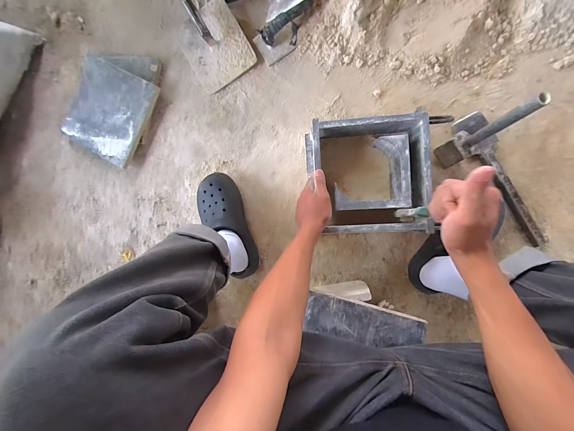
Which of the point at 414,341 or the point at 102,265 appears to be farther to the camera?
the point at 102,265

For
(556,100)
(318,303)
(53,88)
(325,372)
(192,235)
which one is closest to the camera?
(325,372)

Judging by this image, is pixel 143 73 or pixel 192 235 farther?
pixel 143 73

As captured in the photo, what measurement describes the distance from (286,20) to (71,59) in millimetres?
714

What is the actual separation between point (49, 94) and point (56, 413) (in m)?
1.03

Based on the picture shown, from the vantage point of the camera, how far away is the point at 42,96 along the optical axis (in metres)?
0.82

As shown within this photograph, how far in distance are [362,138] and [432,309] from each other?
456 millimetres

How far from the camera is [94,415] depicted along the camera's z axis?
177 millimetres

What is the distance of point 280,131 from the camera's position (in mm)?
679

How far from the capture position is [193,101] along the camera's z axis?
0.72 meters

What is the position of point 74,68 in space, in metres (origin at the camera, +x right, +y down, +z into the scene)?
(-0.676, -0.467, 0.809)

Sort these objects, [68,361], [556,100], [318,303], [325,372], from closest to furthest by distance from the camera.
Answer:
1. [68,361]
2. [325,372]
3. [318,303]
4. [556,100]

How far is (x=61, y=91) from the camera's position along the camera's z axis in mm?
806

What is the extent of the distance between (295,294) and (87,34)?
1038 millimetres

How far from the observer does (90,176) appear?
78.9 centimetres

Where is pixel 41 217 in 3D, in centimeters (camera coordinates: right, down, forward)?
(-79.3, 0.5, 82.0)

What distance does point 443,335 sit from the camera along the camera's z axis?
0.63 m

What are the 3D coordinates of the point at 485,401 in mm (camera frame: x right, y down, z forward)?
(254, 238, 326)

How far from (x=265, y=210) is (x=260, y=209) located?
1.4 centimetres

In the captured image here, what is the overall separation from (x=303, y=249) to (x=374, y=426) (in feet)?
0.78

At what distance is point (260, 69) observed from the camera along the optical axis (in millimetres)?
697

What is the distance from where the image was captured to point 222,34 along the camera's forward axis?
27.42 inches
